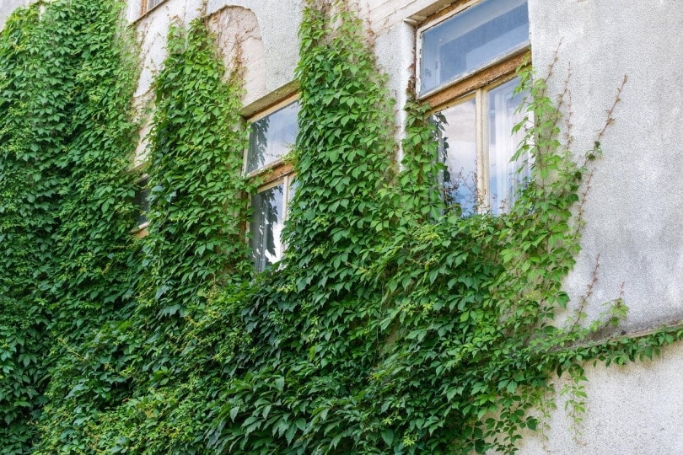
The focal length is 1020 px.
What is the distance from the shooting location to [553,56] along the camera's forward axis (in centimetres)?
802

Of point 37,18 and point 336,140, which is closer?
point 336,140

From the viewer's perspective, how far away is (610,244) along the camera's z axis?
7.22 m

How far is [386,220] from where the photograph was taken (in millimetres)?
8781

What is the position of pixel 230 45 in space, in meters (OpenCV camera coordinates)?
(-1.24, -2.04, 11.41)

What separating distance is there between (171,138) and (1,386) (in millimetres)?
3315

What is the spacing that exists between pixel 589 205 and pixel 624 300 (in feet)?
2.59

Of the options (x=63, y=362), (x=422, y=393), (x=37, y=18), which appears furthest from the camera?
(x=37, y=18)

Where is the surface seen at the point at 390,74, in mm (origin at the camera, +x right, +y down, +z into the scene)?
(458, -1420, 9445)

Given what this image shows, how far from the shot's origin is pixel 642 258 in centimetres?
700

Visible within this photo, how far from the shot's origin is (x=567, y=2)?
8039mm

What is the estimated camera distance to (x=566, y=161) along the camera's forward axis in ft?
25.1

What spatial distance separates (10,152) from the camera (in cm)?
1250

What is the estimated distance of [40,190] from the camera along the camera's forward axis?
12344mm

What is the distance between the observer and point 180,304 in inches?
405

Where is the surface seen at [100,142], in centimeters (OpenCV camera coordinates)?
(-293, -103, 1240)

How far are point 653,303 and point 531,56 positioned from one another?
2415mm

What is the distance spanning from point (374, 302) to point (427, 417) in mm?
1282

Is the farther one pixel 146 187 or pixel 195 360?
pixel 146 187

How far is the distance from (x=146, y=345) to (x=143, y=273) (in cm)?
102

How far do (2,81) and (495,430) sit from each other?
8.57m

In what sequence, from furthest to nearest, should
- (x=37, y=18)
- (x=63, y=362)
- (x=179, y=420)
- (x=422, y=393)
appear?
(x=37, y=18) > (x=63, y=362) > (x=179, y=420) > (x=422, y=393)

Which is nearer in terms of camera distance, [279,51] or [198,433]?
[198,433]
